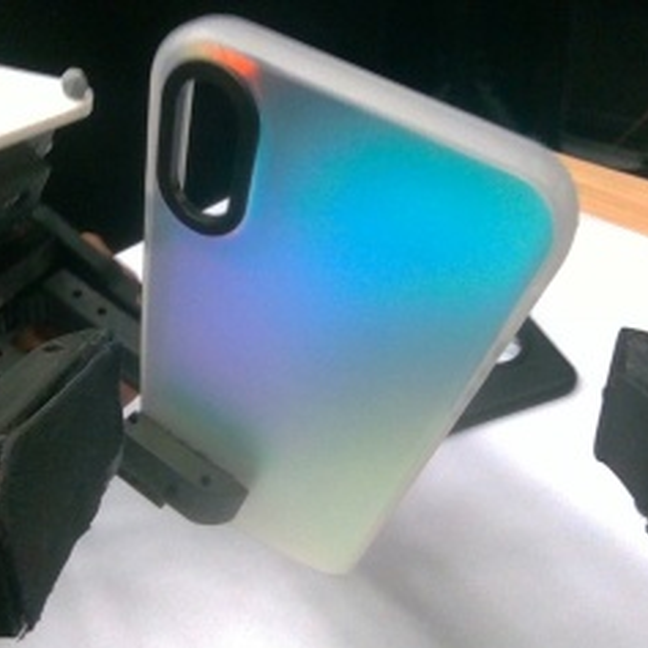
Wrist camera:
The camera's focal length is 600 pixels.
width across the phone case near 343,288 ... 7 centimeters
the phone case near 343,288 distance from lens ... 11 centimeters
